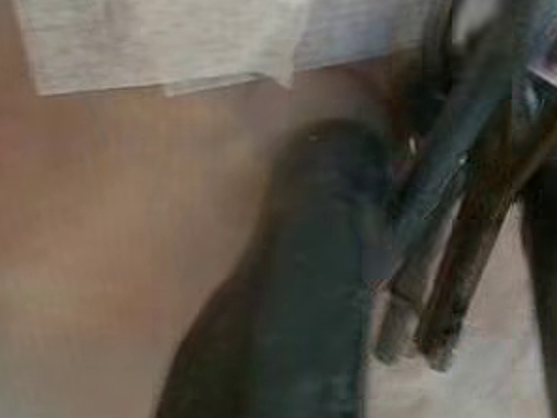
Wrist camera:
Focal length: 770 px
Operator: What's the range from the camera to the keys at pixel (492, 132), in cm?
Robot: 10.0 cm.
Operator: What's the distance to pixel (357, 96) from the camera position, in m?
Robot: 0.110 m.
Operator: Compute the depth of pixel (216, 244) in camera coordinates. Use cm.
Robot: 12.5 cm.
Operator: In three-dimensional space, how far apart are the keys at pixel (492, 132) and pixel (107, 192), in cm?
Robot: 5.4 cm.
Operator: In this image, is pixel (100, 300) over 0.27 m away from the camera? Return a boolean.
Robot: False
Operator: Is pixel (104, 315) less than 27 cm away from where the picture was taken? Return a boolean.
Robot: True
